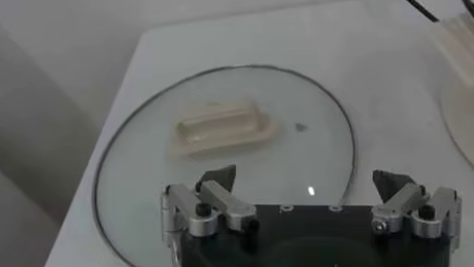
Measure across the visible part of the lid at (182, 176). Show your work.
Physical span ≈ 27.9 cm
Opposite edges: (95, 216), (340, 106)
Apparent span = sqrt((340 - 95)^2 + (216 - 106)^2) = 269 px
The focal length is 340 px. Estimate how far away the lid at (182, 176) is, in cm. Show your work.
Distance from the camera = focal length * physical span / apparent span = 340 * 27.9 / 269 = 35.3 cm
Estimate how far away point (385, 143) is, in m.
0.359
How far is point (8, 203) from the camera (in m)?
0.578
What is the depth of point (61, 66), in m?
0.606
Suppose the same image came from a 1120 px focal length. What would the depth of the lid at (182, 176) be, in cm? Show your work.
Distance from the camera = focal length * physical span / apparent span = 1120 * 27.9 / 269 = 116.2 cm
